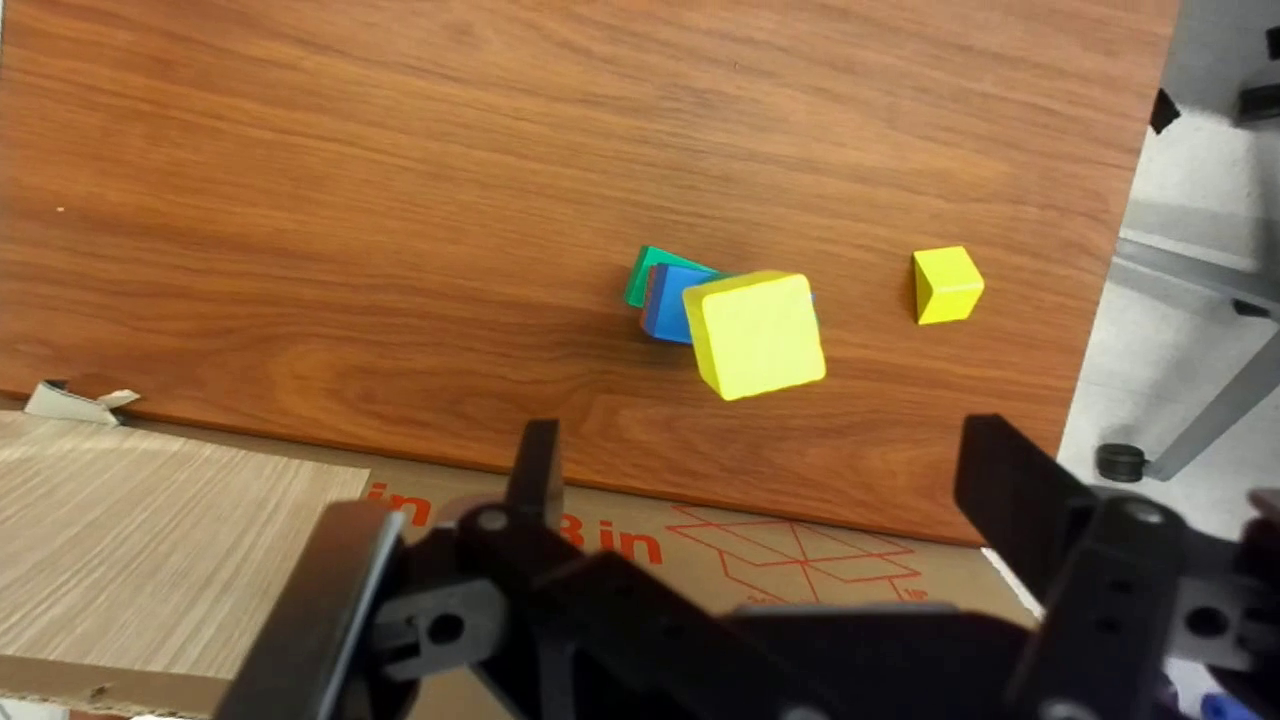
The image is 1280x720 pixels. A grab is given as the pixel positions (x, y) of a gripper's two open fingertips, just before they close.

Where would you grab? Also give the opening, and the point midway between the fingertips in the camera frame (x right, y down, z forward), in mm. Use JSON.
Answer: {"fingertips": [[647, 343], [818, 304]], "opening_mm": 55, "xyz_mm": [29, -11, 226]}

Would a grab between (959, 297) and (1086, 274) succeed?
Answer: No

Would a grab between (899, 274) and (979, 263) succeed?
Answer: Yes

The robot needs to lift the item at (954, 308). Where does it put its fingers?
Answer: [[881, 289], [999, 279]]

